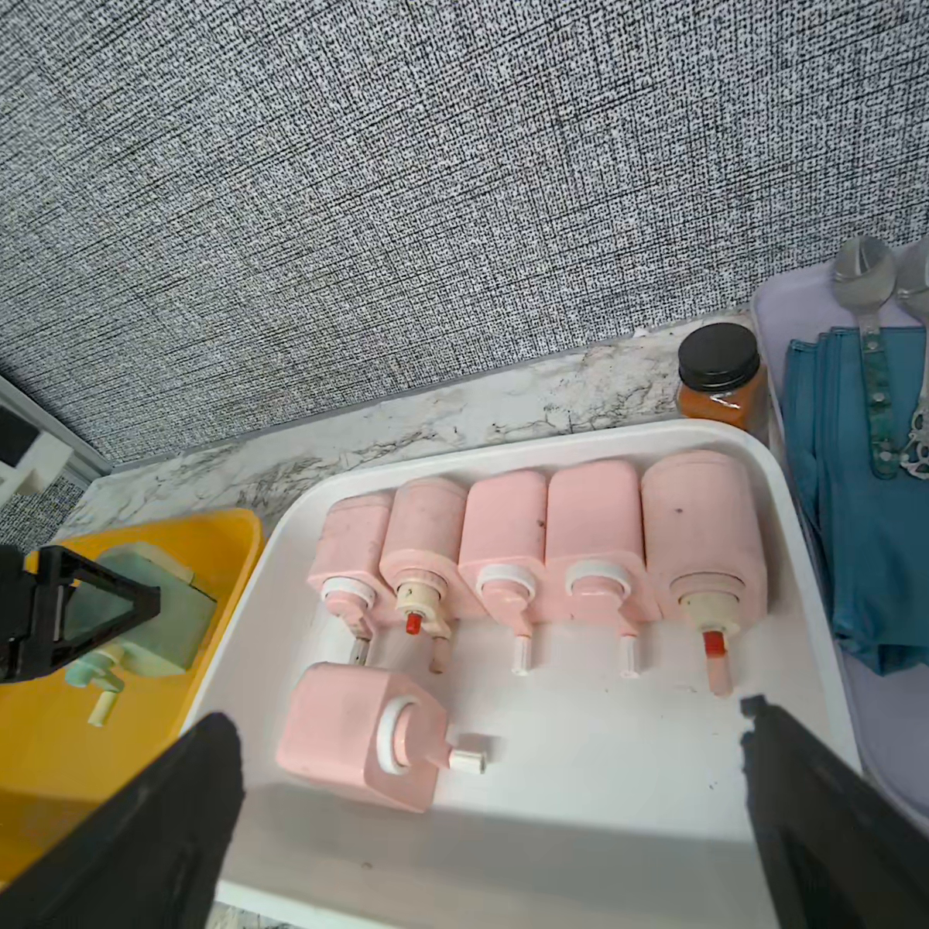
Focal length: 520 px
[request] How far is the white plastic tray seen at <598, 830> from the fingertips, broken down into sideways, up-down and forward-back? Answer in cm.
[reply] right by 5.5 centimeters, down by 19.5 centimeters, forward by 9.6 centimeters
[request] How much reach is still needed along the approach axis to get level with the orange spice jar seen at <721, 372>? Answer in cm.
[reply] 21.9 centimeters
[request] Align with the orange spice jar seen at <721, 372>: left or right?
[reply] right
